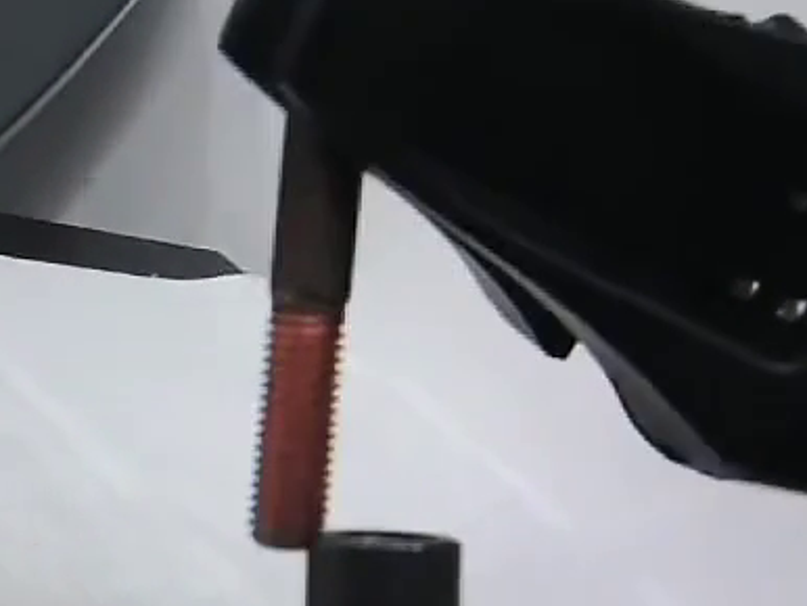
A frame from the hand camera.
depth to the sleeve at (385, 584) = 0.108 m
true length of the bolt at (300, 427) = 0.042 m
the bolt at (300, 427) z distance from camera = 0.108 m
